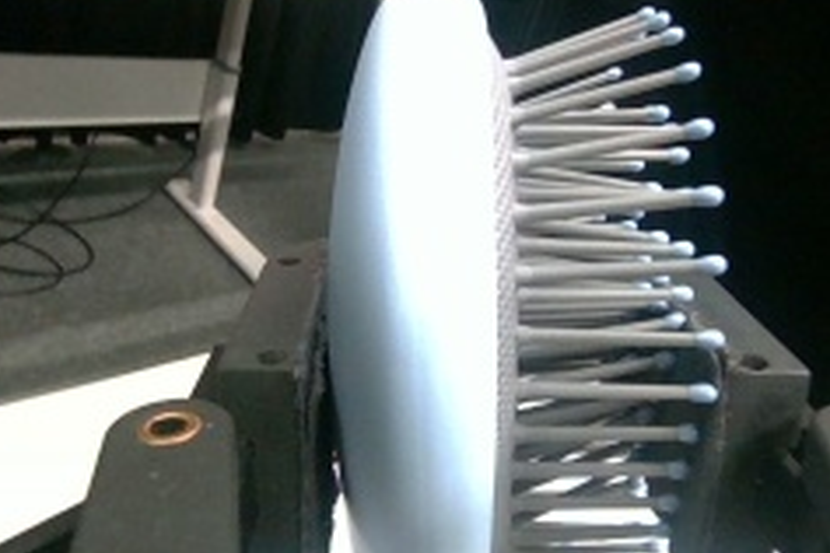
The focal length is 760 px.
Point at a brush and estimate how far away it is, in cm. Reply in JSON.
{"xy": [530, 533], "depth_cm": 8.8}
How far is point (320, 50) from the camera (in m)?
2.283
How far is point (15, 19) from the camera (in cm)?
149.3
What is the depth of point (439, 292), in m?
0.075
